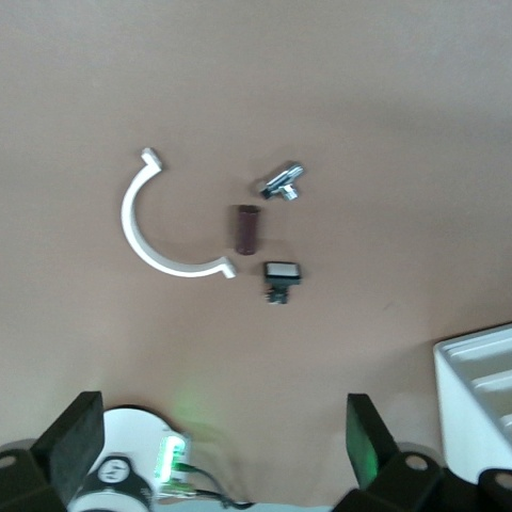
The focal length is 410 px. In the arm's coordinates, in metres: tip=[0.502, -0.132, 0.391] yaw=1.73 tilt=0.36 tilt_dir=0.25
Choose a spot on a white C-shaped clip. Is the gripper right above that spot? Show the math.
White C-shaped clip: pixel (148, 255)
Going straight down, the gripper lands at: (230, 173)
Offset right in the picture ≈ -0.113 m
Offset up in the picture ≈ -0.105 m
Picture right, in the arm's axes = (cos(yaw), sin(yaw)) = (cos(1.73), sin(1.73)) = (-0.159, 0.987)
Picture up, in the arm's axes = (-sin(yaw), cos(yaw)) = (-0.987, -0.159)
Move = offset right * picture right + offset up * picture up = -0.113 * (-0.159, 0.987) + (-0.105) * (-0.987, -0.159) = (0.122, -0.095) m
Goal = tip + move = (0.502, -0.132) + (0.122, -0.095) = (0.624, -0.227) m
Length of the move = sqrt(0.122^2 + (-0.095)^2) = 0.155 m
Lined up (within 0.02 m)? 0.155 >= 0.02, so no
